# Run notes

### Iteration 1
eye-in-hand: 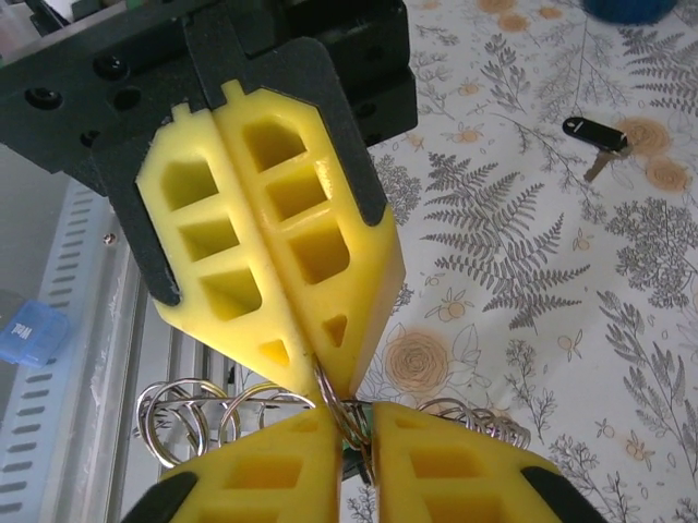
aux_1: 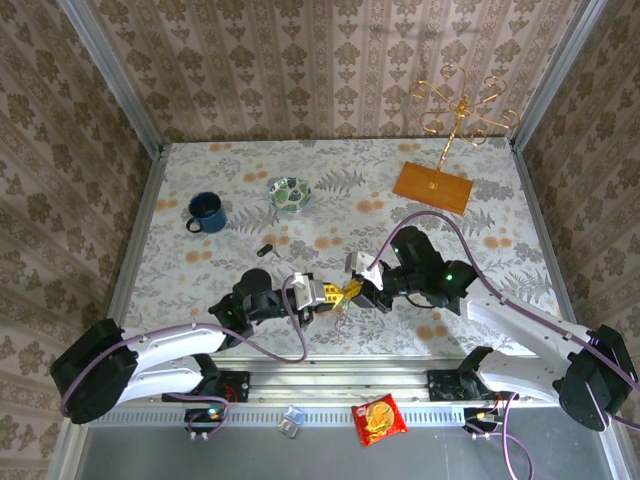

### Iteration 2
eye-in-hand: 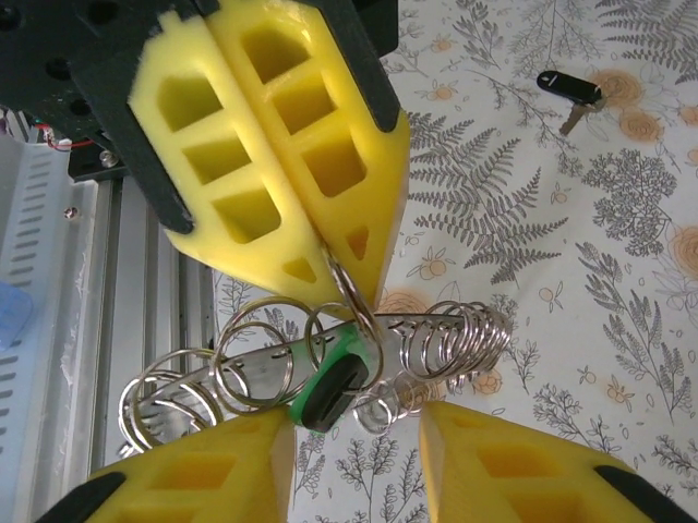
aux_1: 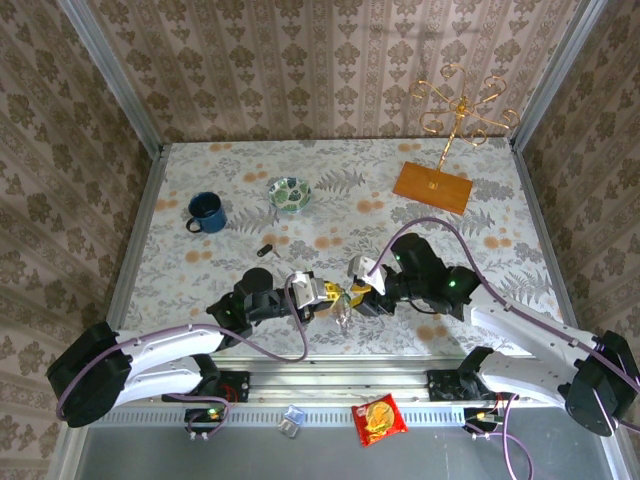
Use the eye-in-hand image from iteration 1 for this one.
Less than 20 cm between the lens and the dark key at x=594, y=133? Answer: Nope.

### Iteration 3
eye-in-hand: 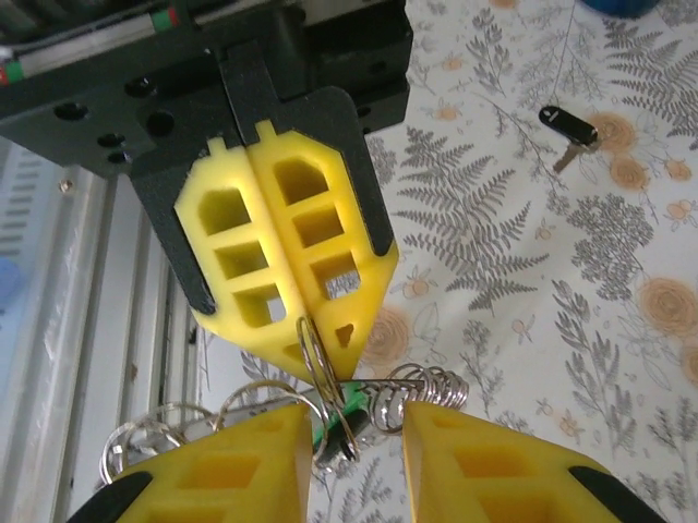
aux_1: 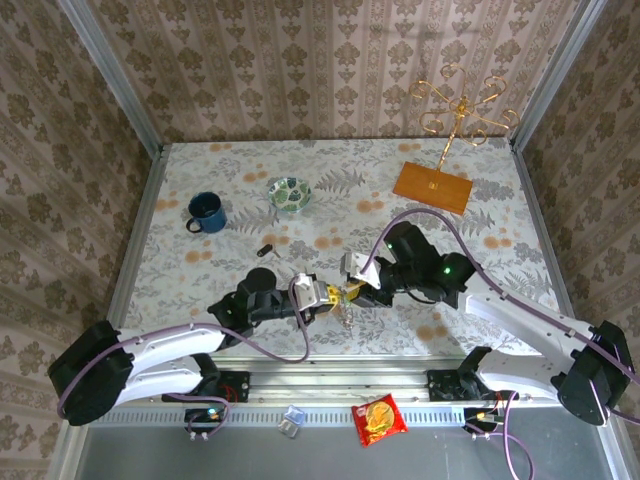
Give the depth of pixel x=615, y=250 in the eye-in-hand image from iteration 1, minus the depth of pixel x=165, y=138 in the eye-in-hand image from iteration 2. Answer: 20.4 cm.
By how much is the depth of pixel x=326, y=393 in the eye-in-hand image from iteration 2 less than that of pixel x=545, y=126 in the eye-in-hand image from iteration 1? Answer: 25.9 cm.
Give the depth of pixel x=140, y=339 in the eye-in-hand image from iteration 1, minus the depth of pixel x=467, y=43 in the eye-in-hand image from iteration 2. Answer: -7.1 cm.
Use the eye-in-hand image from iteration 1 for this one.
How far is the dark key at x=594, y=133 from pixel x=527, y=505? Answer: Around 34.6 cm.
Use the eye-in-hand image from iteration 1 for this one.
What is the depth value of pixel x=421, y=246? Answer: Around 30.2 cm.
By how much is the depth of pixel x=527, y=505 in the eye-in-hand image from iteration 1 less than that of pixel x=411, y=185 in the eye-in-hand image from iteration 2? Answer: 24.8 cm.
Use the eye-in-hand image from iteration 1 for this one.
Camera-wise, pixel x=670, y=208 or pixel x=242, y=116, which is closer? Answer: Pixel x=242, y=116.
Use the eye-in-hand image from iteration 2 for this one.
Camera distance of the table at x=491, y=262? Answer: Around 27.0 cm.
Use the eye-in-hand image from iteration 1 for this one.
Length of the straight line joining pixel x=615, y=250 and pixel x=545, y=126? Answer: Around 12.0 cm.
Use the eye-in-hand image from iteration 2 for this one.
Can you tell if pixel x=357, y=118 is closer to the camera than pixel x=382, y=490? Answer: Yep.
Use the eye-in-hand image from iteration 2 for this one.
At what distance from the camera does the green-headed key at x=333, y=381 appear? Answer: Around 8.5 cm.
